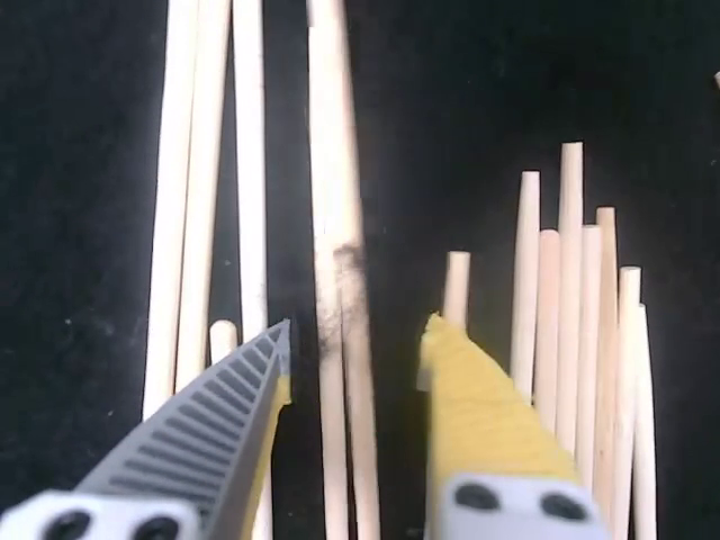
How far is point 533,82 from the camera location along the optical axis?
130 millimetres

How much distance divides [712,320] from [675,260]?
0.025 metres

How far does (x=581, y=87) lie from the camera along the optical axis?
13.3 centimetres

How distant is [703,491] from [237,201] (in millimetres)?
174

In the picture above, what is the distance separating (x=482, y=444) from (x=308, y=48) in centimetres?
9.2

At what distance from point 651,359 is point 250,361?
119mm

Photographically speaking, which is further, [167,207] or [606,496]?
[606,496]

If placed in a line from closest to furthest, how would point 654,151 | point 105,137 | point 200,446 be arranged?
point 200,446
point 105,137
point 654,151

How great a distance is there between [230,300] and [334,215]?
33 mm

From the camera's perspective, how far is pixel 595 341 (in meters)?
0.145

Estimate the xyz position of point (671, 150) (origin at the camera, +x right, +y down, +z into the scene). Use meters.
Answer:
(0.087, -0.033, 0.142)

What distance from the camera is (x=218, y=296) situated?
12.3cm

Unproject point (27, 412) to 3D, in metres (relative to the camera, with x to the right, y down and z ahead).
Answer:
(-0.077, 0.033, 0.118)

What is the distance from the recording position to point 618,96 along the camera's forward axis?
135 millimetres

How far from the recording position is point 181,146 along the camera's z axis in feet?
0.375

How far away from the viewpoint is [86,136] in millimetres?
111

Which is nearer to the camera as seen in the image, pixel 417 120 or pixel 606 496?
pixel 417 120

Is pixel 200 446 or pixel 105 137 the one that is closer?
pixel 200 446

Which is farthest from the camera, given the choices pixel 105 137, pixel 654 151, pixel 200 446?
pixel 654 151

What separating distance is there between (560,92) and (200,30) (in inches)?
3.51

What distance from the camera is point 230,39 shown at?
0.113 m

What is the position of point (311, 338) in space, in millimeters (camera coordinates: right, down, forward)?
(-12, 18, 129)

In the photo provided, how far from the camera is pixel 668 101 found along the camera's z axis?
139 mm
